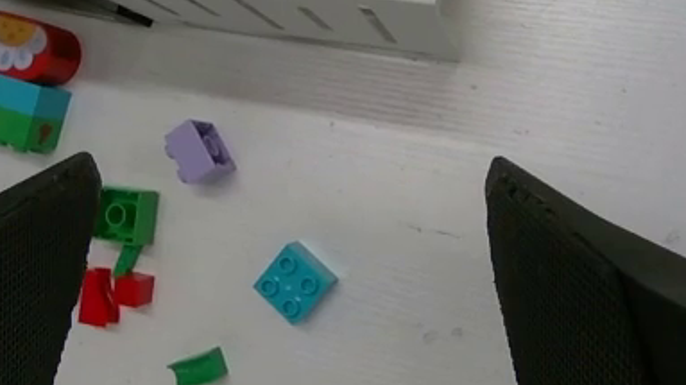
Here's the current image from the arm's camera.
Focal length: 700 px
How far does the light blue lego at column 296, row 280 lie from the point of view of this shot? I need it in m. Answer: The camera is separated from the light blue lego at column 296, row 280 by 0.383 m.
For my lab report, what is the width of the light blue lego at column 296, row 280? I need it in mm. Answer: To grasp the light blue lego at column 296, row 280, the gripper must open about 32 mm.
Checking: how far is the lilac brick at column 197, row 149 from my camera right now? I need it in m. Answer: The lilac brick at column 197, row 149 is at a depth of 0.393 m.
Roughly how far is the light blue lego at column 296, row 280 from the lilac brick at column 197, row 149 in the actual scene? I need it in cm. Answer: Taking depth into account, the light blue lego at column 296, row 280 and the lilac brick at column 197, row 149 are 9.0 cm apart.
